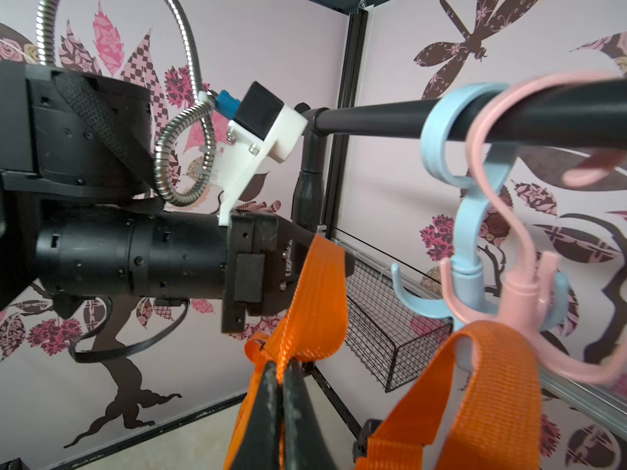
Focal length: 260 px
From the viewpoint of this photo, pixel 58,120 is 12.3 cm away.
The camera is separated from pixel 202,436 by 62.6 cm.
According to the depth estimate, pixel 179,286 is 16.6 cm from the camera.
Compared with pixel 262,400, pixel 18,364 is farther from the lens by 38.4 cm.
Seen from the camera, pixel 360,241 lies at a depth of 69.9 cm.
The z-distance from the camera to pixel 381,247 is 64.8 cm.
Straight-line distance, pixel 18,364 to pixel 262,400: 71.2 cm.
